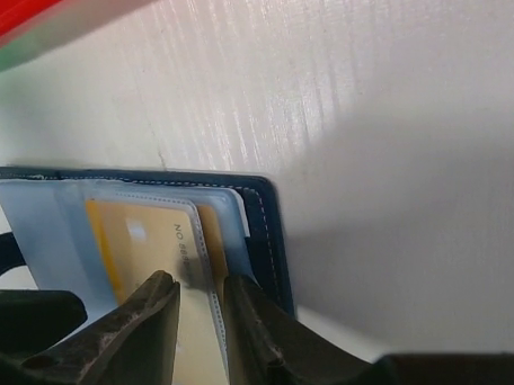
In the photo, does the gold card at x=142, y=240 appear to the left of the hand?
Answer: yes
